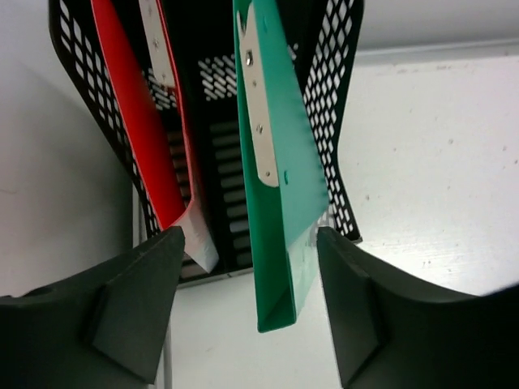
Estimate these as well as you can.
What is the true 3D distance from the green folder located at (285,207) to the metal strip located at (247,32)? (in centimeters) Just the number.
8.8
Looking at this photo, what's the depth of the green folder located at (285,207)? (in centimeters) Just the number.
16.6
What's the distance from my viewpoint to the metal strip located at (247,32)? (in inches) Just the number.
6.0
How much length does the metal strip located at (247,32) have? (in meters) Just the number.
0.078
